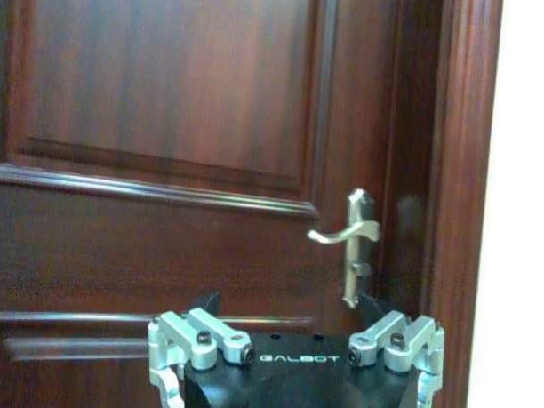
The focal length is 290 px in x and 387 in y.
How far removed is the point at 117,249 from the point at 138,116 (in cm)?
13.6

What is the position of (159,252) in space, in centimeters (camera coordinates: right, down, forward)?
(-15.4, 5.0, 39.9)

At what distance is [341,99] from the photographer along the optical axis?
1.498 feet

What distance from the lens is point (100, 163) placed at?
0.377m

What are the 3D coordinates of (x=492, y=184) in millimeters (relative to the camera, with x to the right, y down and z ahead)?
(327, -22, 415)

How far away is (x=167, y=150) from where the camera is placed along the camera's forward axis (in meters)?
0.397

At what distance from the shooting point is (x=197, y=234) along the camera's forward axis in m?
0.410

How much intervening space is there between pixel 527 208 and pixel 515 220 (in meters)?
0.028

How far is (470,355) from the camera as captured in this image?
0.383 m

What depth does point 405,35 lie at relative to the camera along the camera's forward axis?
458mm

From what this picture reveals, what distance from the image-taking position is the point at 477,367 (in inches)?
16.69

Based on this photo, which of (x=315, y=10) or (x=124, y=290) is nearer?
(x=124, y=290)

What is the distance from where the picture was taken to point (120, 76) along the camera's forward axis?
37.8 cm

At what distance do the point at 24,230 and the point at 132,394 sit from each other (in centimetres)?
21.0

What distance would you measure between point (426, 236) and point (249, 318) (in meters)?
0.270

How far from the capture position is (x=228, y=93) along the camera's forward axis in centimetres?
41.4

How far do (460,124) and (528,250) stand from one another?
0.680 ft

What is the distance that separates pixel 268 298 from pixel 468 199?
0.977ft

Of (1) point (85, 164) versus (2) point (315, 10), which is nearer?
(1) point (85, 164)

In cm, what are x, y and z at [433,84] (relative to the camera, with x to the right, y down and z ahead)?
(23.2, -12.9, 40.5)

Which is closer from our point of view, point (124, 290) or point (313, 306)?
point (124, 290)
